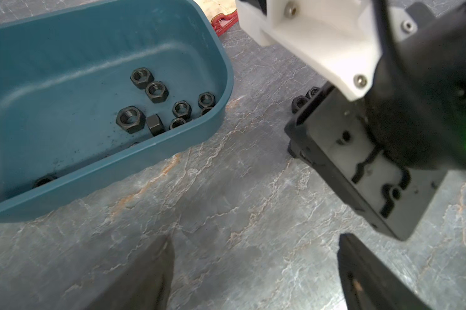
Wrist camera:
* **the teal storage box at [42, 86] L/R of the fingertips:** Left.
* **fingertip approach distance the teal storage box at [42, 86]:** 17 centimeters.
